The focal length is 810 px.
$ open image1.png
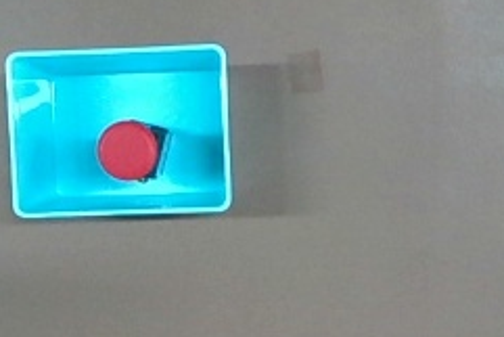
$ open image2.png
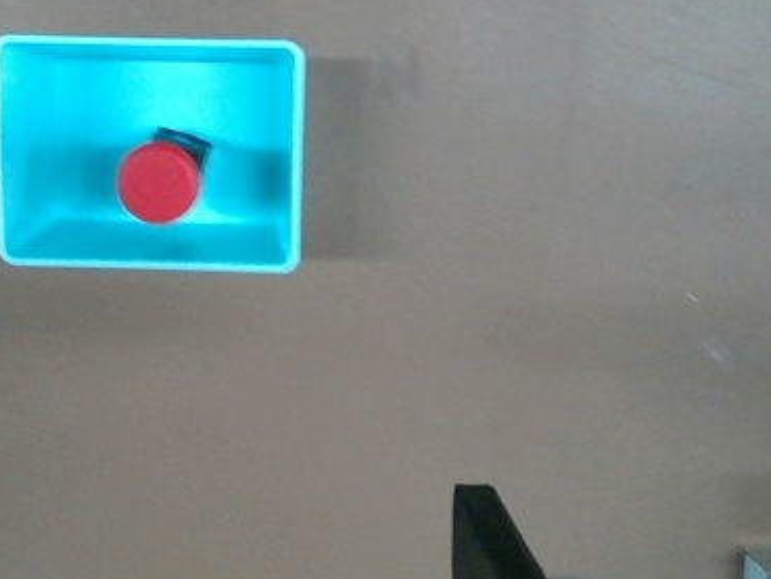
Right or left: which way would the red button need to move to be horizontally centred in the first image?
right

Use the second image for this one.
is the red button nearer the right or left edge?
left

